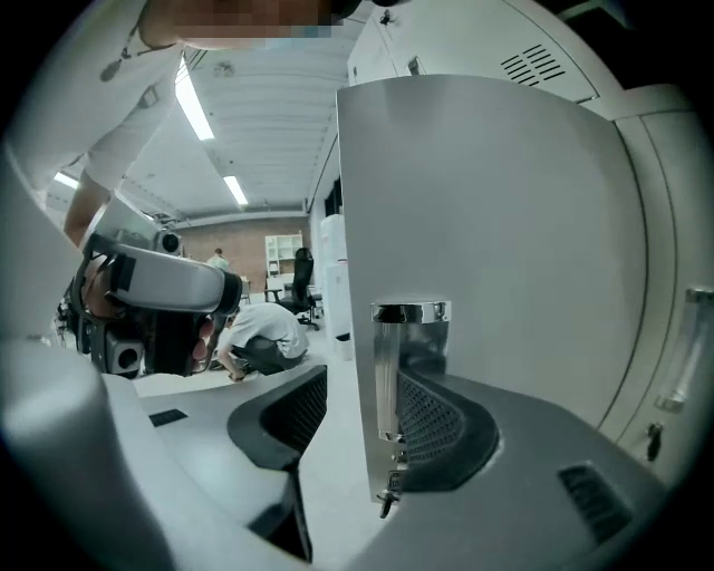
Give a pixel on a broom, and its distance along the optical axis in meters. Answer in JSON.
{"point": null, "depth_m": null}
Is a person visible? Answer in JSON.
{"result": true}
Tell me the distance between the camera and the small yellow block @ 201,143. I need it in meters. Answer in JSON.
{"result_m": null}
